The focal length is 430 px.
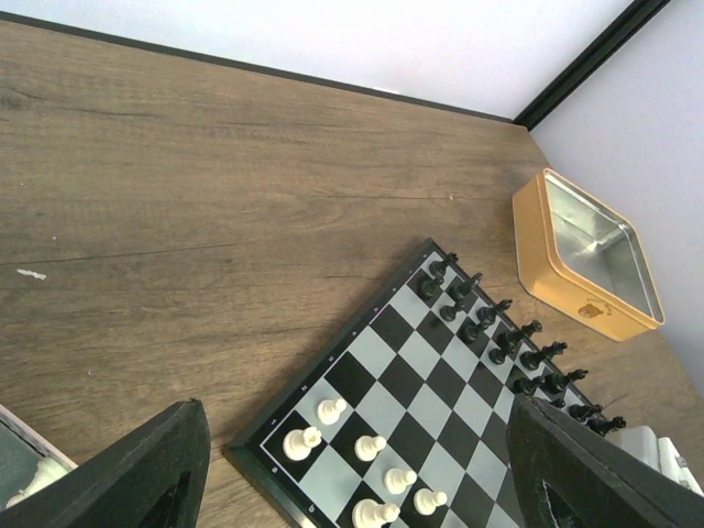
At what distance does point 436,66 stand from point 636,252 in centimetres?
38.8

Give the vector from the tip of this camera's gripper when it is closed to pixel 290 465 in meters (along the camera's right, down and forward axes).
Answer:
(-0.041, 0.086, 0.166)

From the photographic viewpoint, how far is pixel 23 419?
8.79 inches

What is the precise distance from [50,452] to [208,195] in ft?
0.718

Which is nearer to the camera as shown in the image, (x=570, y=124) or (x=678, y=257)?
(x=678, y=257)

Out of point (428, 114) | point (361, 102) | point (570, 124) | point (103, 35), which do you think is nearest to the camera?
point (103, 35)

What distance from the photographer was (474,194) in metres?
0.565

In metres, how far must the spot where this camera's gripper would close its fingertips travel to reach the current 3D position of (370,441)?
0.205

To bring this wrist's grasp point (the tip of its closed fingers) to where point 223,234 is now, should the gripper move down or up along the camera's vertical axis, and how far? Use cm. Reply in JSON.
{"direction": "up", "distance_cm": 6.1}

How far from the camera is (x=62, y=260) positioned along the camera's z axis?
273 millimetres

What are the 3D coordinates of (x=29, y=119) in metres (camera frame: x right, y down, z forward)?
(-0.240, -0.109, 0.312)

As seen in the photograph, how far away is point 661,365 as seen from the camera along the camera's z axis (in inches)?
22.66

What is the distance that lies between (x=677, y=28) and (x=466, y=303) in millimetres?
570

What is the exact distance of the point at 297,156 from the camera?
43.5cm

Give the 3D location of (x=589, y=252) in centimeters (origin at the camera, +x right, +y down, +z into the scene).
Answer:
(34.8, -2.3, 64.0)

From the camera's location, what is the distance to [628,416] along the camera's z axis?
0.481 m

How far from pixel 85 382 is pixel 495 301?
382mm

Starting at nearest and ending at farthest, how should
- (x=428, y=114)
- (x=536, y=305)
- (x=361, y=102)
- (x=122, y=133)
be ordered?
1. (x=122, y=133)
2. (x=536, y=305)
3. (x=361, y=102)
4. (x=428, y=114)

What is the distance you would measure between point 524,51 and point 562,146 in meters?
0.200

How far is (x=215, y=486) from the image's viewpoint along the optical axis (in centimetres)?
25.1

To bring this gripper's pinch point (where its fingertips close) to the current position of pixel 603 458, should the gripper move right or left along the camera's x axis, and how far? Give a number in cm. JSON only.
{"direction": "right", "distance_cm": 3.7}

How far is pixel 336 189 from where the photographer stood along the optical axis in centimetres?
43.7

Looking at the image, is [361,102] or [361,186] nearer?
[361,186]

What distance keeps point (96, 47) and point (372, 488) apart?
0.428 m

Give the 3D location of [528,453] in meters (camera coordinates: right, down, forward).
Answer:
(0.034, 0.037, 0.085)

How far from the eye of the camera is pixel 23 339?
241 mm

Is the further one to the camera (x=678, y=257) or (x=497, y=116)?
(x=497, y=116)
